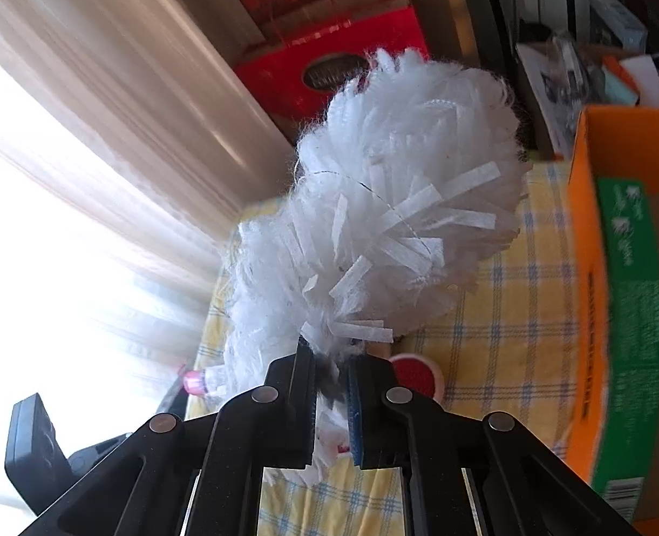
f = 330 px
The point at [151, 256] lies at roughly 0.430 m from the camera.
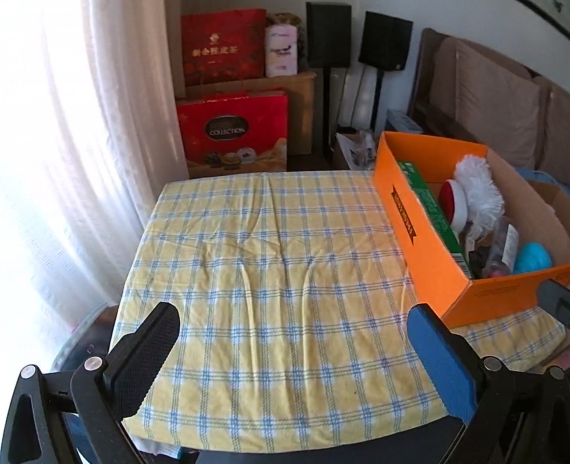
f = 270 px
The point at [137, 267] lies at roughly 0.324 m from the camera.
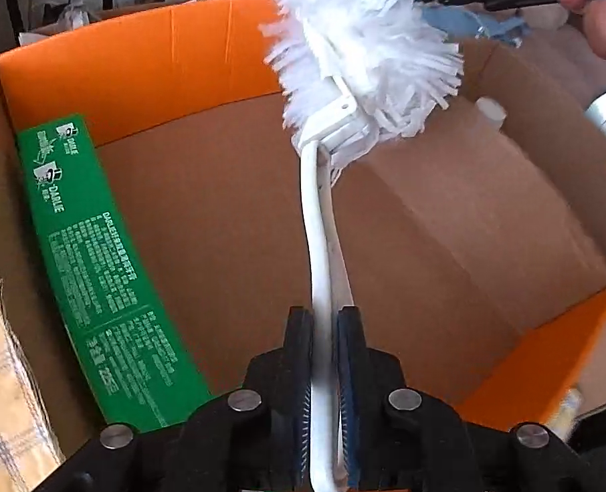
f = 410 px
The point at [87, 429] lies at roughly 0.121 m from the camera.
